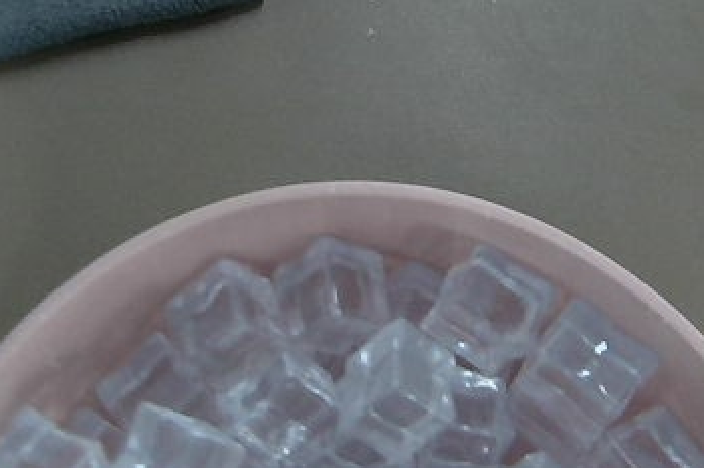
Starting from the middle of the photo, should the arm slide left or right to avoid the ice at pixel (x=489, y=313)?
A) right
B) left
B
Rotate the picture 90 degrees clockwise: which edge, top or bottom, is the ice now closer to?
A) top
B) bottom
B
